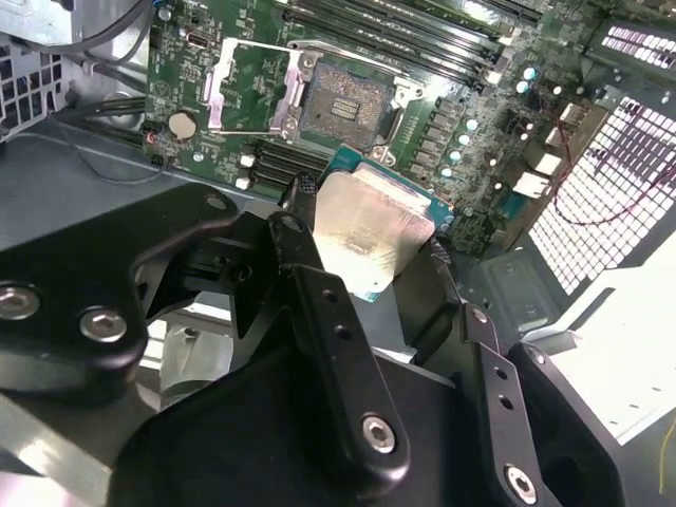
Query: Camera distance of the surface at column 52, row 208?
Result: About 26.2 centimetres.
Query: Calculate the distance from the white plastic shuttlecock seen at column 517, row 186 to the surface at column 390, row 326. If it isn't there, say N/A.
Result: N/A
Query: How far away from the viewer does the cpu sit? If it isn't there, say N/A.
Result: About 14.9 centimetres.
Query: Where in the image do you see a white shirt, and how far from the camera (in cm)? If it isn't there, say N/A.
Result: N/A
